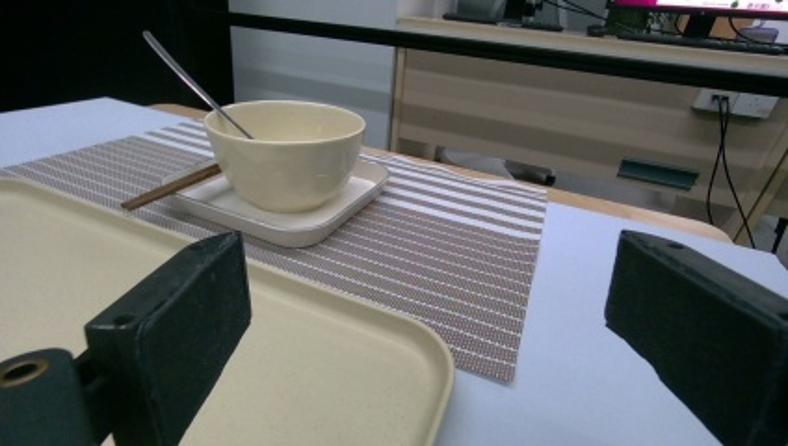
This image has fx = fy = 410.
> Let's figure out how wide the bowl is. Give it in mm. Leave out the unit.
98
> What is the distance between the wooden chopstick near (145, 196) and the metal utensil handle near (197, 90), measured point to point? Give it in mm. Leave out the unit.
88
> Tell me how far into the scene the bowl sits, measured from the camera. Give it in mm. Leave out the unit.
271
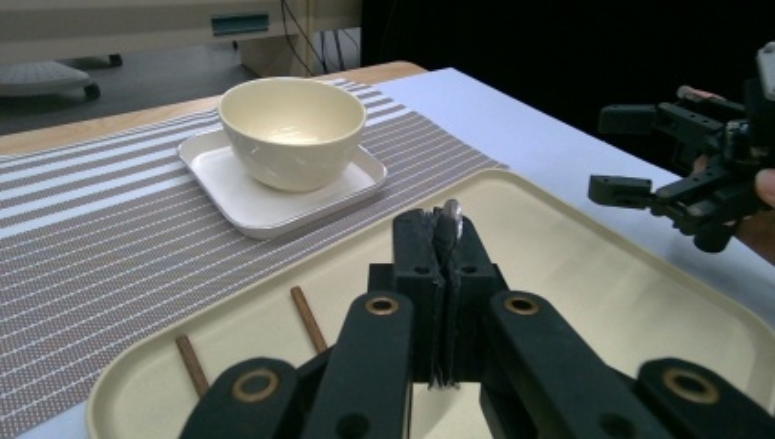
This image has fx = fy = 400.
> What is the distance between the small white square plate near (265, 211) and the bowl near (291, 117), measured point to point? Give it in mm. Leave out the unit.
105
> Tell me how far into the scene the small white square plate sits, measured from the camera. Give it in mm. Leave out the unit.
325
